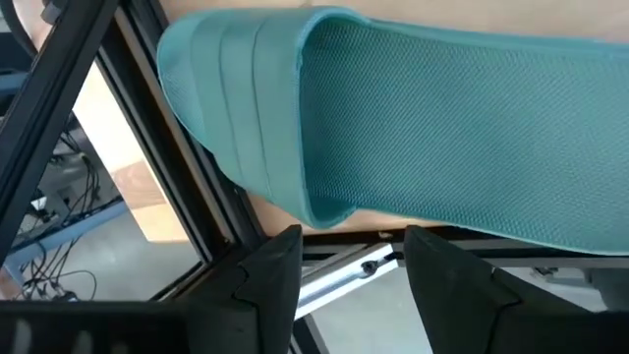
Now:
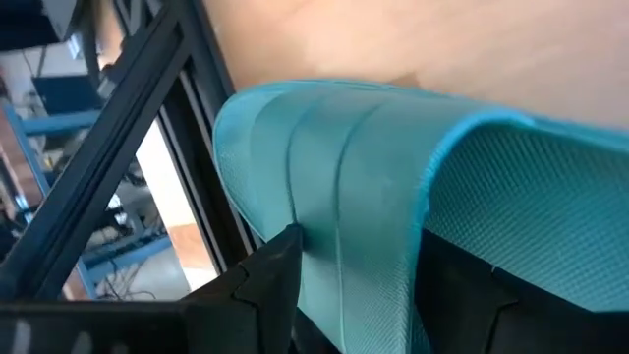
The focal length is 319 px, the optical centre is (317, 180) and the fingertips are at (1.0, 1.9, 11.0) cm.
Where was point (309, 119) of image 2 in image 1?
[233, 29]
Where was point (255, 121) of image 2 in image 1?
[192, 39]
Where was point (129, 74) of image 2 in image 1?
[67, 11]
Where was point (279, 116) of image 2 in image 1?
[211, 31]
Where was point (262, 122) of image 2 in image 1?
[198, 38]
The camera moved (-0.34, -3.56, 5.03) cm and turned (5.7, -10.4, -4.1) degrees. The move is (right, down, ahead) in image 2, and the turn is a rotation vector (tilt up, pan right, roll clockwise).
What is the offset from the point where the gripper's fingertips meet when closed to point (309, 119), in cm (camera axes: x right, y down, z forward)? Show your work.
In image 1: (233, 29)
Lens distortion: small
Corrected for the turn = (233, 29) rotated by (-5.7, 10.4, 4.1) degrees = (304, 66)
Disparity in y = 66 - 119 = -53 px
Pixels from centre = 66 - 180 = -114 px
Depth = (focal length * move down - pixels from centre * move ahead) / disparity = (319 * (-3.56) - (-114) * 5.03) / (-53) = (-1135.64 - (-573.42)) / (-53) = -562.22 / (-53) = 10.6 cm
Right of the camera = (x - centre x) * depth / focal length = (309 - 317) * 10.6 / 319 = -0.3 cm
Down from the camera = (y - centre y) * depth / focal length = (119 - 180) * 10.6 / 319 = -2.0 cm
From the fingertips = (right, down, depth) - fingertips = (-0.3, -2.0, 10.6) - (1.0, 1.9, 11.0) = (-1.3, -3.9, -0.4) cm
Between the fingers? no
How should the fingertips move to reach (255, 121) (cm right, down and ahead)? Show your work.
In image 1: (192, 39)
Lens distortion: small
Corrected for the turn = (192, 39) rotated by (-5.7, 10.4, 4.1) degrees = (267, 75)
Disparity in y = 75 - 121 = -46 px
Pixels from centre = 75 - 180 = -105 px
Depth = (focal length * move down - pixels from centre * move ahead) / disparity = (319 * (-3.56) - (-105) * 5.03) / (-46) = (-1135.64 - (-528.15)) / (-46) = -607.49 / (-46) = 13.2 cm
Right of the camera = (x - centre x) * depth / focal length = (255 - 317) * 13.2 / 319 = -2.6 cm
Down from the camera = (y - centre y) * depth / focal length = (121 - 180) * 13.2 / 319 = -2.4 cm
From the fingertips = (right, down, depth) - fingertips = (-2.6, -2.4, 13.2) - (1.0, 1.9, 11.0) = (-3.6, -4.3, 2.2) cm
Between the fingers? no
